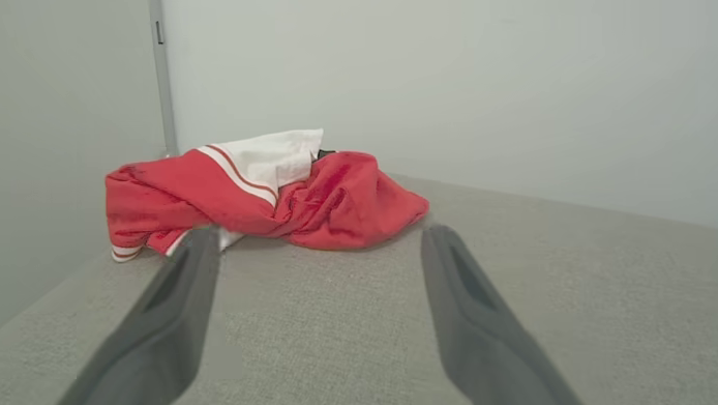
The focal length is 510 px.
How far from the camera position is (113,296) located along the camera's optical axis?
1.200 feet

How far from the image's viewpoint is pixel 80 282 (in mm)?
388

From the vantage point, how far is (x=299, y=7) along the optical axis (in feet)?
2.46

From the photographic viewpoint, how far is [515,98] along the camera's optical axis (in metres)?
0.71

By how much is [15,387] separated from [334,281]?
211 mm

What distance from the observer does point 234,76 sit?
0.83m

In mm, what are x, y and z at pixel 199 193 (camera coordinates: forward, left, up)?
(400, 127, 7)

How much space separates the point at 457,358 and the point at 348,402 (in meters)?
0.21

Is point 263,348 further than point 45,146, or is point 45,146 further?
point 45,146

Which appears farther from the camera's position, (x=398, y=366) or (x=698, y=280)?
(x=698, y=280)

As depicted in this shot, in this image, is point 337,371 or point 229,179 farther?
point 229,179

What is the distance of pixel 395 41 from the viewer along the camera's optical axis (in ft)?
2.39

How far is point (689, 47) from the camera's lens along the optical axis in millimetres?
626

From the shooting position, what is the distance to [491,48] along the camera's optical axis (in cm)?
69.5

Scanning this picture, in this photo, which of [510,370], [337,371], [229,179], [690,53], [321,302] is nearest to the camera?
[510,370]

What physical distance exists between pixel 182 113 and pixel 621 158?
2.305 feet

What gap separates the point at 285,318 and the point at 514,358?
10.92 inches

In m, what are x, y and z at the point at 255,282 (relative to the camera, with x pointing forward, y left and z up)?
(0.372, 0.077, -0.059)

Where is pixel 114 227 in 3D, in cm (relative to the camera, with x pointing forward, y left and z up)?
(40.1, 19.7, -2.0)

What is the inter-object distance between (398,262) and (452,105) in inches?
15.93

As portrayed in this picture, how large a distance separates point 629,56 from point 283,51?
0.48 m

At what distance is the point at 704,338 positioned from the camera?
33.1 centimetres

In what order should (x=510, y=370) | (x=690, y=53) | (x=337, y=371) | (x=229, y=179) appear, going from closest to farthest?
1. (x=510, y=370)
2. (x=337, y=371)
3. (x=229, y=179)
4. (x=690, y=53)
